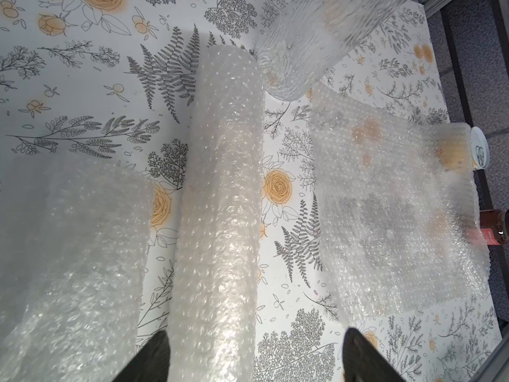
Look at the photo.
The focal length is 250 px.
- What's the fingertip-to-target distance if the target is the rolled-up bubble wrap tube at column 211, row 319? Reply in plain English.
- Close to 9.7 cm.
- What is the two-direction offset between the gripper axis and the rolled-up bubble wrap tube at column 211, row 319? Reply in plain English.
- You'd move 3.0 cm left and 6.8 cm down.
